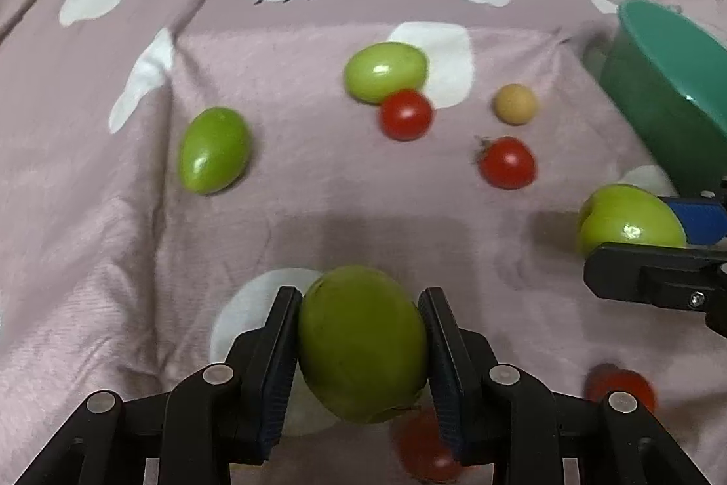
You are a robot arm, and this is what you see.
Can I get the width of the red tomato @ (407, 112), in millimeters? Answer in JSON.
Answer: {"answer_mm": 29}
Which is at less depth: the small tan fruit @ (516, 105) or the green fruit @ (363, 343)? Answer in JSON.
Answer: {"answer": "green fruit"}
